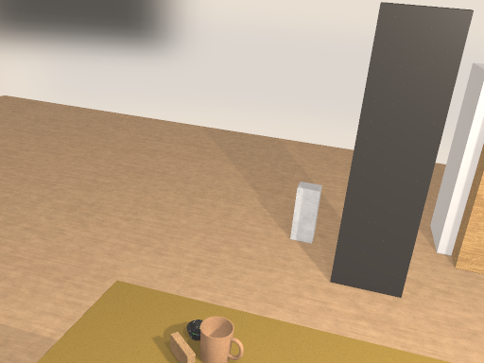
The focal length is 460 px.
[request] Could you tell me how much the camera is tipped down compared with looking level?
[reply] 22°
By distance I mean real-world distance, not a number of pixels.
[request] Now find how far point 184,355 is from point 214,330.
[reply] 0.102 m
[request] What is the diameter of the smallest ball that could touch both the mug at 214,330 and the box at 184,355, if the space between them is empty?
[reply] 0.025 m
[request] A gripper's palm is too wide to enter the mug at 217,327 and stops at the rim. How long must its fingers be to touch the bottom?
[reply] 0.081 m
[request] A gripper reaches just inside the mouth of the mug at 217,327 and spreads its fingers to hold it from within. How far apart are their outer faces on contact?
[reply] 0.074 m
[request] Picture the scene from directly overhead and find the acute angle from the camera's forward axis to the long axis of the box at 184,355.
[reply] 37°
